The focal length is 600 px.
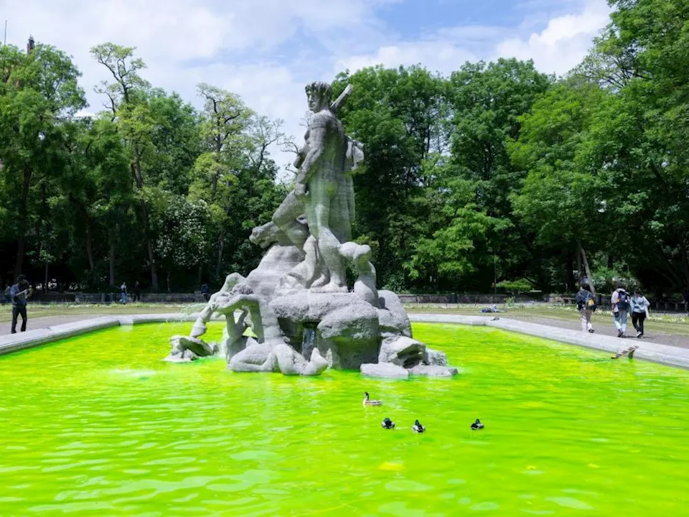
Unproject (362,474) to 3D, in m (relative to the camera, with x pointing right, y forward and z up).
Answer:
(0.14, 4.93, -1.78)

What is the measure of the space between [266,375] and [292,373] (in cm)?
46

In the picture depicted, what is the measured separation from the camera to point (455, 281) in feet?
141

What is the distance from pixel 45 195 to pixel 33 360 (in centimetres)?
3301

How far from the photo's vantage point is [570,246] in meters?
42.7

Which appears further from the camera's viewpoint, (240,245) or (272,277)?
(240,245)

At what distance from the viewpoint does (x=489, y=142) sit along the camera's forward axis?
44009 millimetres

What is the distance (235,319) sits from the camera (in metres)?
12.2

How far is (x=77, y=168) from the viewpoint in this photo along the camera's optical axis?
38.3 m

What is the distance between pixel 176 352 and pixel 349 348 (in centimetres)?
386

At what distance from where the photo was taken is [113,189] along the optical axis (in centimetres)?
3944

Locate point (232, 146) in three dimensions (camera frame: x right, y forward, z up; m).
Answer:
(-8.15, 43.12, 8.14)

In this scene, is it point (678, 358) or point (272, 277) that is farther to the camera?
point (272, 277)

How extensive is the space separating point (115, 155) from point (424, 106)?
78.4 feet

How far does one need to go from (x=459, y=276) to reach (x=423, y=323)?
60.5 ft

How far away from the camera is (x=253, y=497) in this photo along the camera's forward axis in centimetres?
442

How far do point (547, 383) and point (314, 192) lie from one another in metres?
5.85

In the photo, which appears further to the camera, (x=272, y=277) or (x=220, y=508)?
(x=272, y=277)

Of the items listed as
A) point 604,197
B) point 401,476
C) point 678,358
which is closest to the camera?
point 401,476

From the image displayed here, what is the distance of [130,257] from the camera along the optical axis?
42.7m

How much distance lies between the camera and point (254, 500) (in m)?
4.36

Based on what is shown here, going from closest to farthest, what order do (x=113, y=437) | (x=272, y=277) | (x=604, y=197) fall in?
1. (x=113, y=437)
2. (x=272, y=277)
3. (x=604, y=197)

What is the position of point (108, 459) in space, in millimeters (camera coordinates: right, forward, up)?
(-2132, 5325, -1808)
